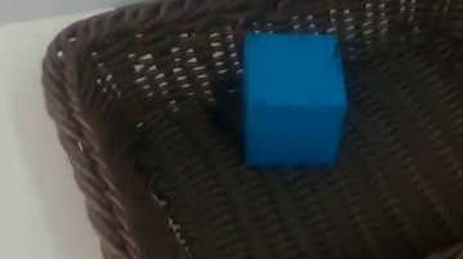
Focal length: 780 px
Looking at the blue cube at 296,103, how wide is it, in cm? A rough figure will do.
5 cm.
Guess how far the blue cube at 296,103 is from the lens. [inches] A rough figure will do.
15 in.
